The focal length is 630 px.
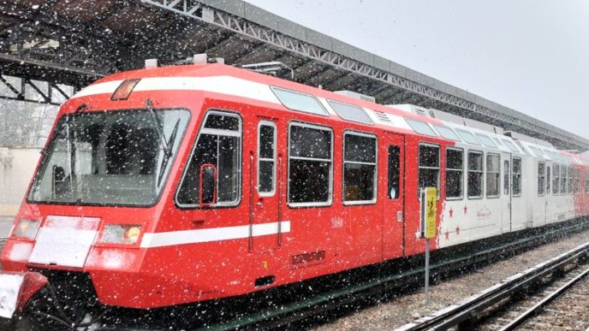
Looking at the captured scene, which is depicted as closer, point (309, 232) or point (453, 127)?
point (309, 232)

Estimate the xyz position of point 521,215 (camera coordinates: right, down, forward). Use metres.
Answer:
(6.00, 1.33, 16.73)

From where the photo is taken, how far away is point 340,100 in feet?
30.7

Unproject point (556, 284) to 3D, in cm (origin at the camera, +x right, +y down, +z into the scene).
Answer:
(505, 229, 1229)

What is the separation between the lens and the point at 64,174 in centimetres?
700

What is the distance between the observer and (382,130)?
9871mm

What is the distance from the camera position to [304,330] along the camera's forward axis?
8144 millimetres

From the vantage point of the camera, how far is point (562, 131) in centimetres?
3967

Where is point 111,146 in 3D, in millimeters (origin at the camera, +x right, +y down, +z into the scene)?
(-1965, -205, 6859)

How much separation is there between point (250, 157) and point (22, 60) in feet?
20.7

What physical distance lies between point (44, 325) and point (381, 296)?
5.28 m

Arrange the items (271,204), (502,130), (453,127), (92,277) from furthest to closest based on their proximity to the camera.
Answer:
(502,130) > (453,127) > (271,204) > (92,277)

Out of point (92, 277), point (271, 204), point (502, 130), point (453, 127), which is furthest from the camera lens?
point (502, 130)

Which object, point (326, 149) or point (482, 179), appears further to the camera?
point (482, 179)

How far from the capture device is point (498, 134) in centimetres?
1630

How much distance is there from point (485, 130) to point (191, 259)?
35.4ft

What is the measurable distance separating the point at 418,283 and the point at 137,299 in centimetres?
649

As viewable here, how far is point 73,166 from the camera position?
7.00m

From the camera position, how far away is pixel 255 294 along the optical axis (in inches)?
315

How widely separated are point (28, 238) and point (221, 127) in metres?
2.33

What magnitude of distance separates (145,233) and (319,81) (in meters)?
13.3

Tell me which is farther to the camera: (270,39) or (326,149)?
(270,39)

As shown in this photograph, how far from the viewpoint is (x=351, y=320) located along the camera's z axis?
8784mm
